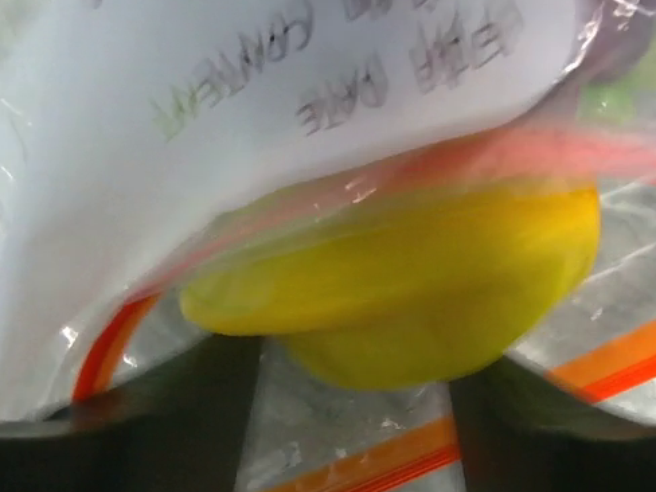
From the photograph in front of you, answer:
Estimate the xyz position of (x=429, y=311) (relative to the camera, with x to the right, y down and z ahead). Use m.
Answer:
(0.019, 0.012, 0.096)

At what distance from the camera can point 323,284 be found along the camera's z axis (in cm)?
9.6

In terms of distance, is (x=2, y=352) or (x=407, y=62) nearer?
(x=407, y=62)

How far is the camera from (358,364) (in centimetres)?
10.6

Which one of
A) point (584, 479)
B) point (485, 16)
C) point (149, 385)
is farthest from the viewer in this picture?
point (149, 385)

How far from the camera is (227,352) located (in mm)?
116

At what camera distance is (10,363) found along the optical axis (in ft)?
0.50

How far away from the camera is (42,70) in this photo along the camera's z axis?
15.2 cm

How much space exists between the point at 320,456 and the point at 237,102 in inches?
4.39

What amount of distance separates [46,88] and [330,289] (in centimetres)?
10.6

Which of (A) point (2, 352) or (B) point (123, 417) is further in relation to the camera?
(A) point (2, 352)

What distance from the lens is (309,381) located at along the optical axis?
6.20 inches

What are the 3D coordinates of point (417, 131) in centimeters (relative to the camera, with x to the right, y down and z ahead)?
(1.4, -1.7, 7.9)

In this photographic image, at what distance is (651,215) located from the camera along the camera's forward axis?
0.518ft

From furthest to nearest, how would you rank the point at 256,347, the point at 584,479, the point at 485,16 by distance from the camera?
the point at 256,347, the point at 485,16, the point at 584,479

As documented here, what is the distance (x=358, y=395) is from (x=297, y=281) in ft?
0.24

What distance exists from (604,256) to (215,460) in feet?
0.41

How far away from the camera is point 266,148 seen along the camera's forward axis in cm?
8.7

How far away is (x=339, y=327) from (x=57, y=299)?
0.08 m

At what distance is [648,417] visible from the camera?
0.16m

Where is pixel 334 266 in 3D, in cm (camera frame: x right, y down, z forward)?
(0.1, 0.4, 9.6)

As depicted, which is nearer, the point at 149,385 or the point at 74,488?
the point at 74,488

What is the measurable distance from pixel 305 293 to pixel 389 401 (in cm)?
7.4
